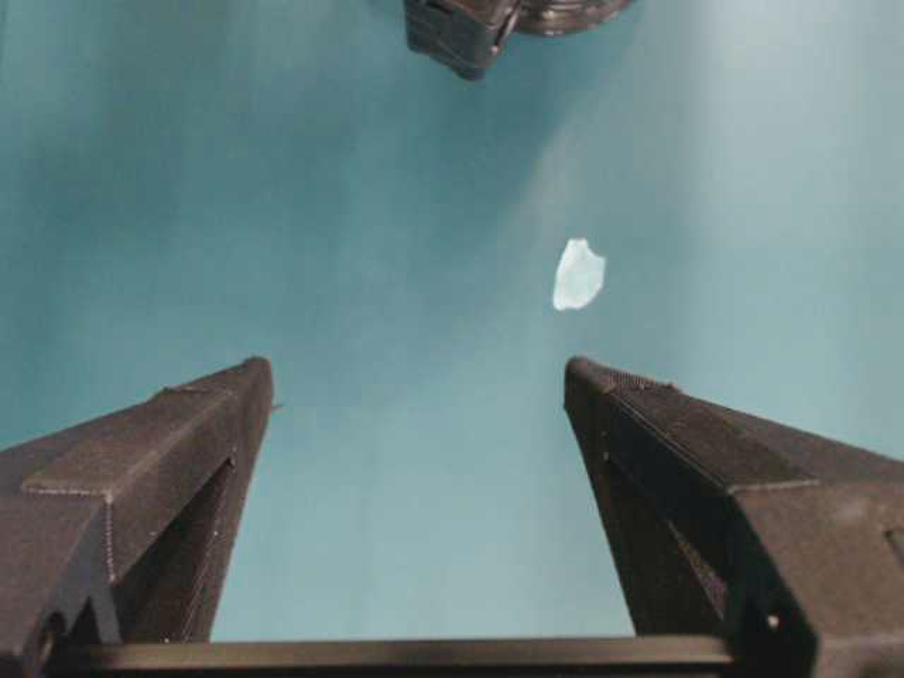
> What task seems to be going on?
The gripper may be getting ready to pick something up from the surface, though the photo doesn't make the task certain.
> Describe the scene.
Two dark gripper jaws reach in from the bottom corners over a smooth blue-green surface. A small, pale, irregularly shaped piece lies on the surface right of centre, and part of a dark mechanical-looking object shows at the top edge.
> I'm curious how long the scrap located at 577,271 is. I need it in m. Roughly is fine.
about 0.02 m
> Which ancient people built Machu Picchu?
The Inca built Machu Picchu in the 15th century.
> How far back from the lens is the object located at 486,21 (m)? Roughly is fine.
about 0.17 m
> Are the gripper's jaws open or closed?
The jaws are open, with a wide gap between them.
